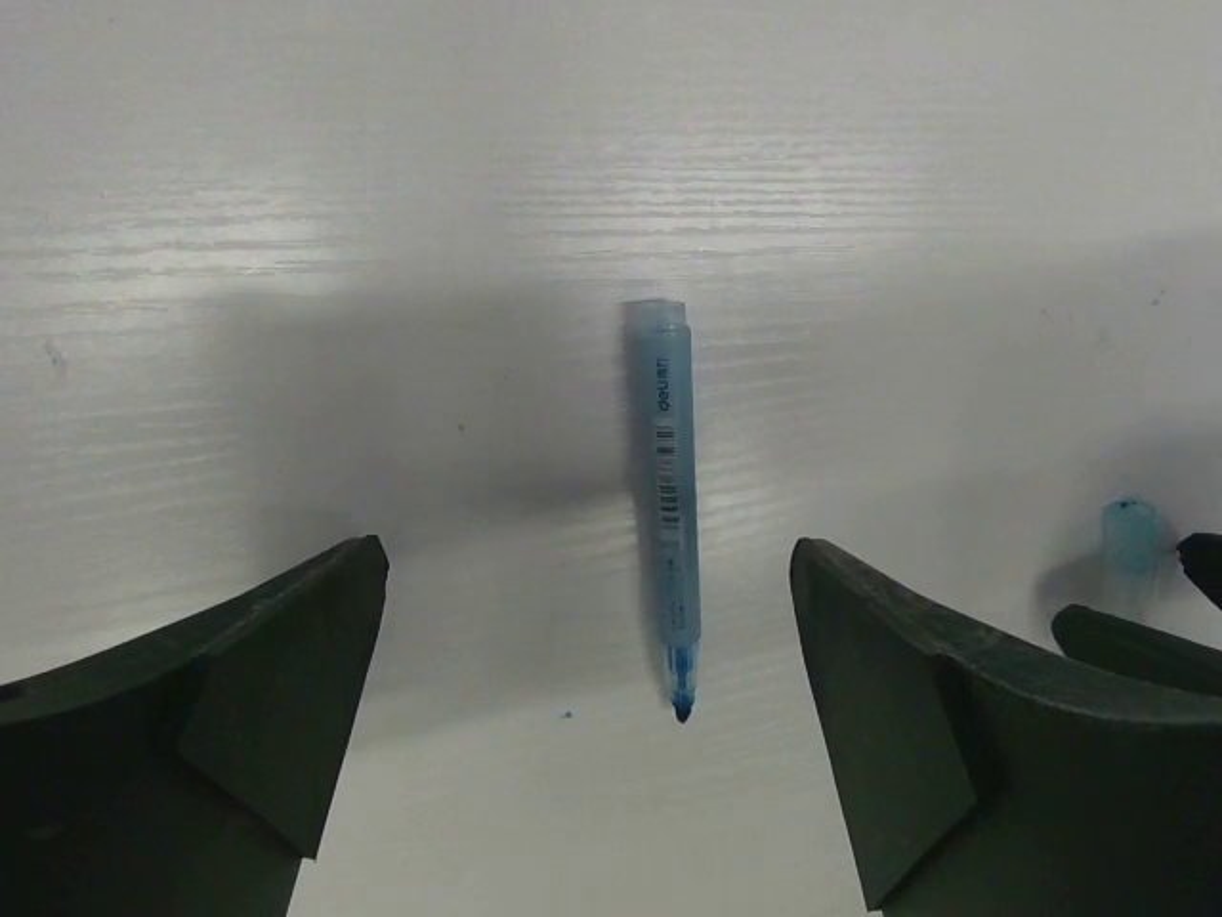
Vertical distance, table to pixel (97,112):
0 mm
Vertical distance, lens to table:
153 mm
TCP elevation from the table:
21 mm
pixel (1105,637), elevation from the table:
24 mm
